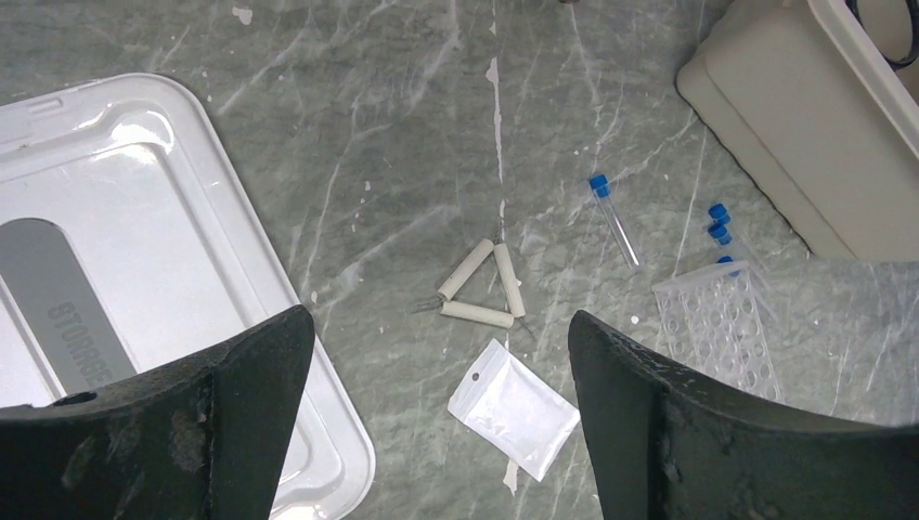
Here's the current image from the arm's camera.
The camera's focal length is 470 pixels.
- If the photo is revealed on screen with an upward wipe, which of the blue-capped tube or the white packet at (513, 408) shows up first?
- The white packet.
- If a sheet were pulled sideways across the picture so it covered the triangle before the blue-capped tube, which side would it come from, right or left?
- Left.
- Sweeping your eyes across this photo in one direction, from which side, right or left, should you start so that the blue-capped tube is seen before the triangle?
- Right.
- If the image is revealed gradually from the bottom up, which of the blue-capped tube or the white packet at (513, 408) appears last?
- The blue-capped tube.
